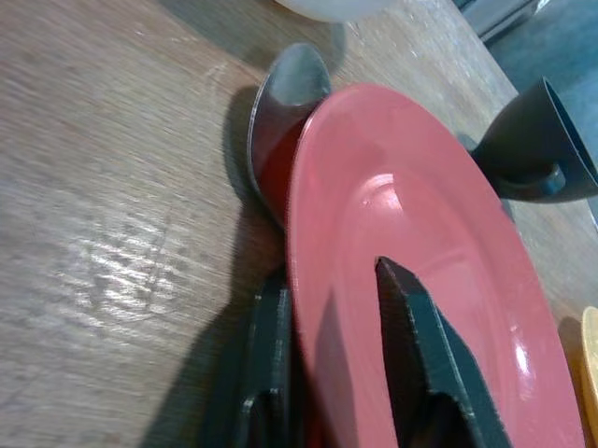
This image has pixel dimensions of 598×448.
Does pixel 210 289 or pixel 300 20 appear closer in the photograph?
pixel 210 289

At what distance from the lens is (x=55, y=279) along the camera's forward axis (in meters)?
0.08

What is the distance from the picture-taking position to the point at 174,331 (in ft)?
0.31

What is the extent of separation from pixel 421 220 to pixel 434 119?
0.06 m

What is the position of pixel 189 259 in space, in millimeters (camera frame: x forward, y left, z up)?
(106, 32, -10)

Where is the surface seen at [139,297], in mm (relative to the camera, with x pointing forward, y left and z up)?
(92, 40, -18)

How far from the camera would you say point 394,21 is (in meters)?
0.30

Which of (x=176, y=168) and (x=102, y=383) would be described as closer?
(x=102, y=383)

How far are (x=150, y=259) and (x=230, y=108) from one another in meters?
0.07

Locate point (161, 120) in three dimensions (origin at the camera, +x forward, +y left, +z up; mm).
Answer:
(114, 43, 31)

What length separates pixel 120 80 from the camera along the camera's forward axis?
10.8 centimetres

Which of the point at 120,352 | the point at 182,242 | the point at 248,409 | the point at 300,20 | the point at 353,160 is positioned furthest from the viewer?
the point at 300,20

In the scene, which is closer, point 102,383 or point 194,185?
point 102,383

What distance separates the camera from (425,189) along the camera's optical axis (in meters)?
0.20

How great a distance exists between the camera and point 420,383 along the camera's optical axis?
0.223ft

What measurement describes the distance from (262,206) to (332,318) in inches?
1.90

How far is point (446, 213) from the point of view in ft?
0.68

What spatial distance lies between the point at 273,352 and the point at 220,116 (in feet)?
0.29

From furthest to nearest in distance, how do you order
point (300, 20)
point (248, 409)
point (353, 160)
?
1. point (300, 20)
2. point (353, 160)
3. point (248, 409)

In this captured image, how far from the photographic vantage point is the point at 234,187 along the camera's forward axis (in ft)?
0.41

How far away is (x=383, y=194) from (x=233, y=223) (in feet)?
0.28

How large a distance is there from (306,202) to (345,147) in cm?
4.4

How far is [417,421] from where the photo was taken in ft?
0.24
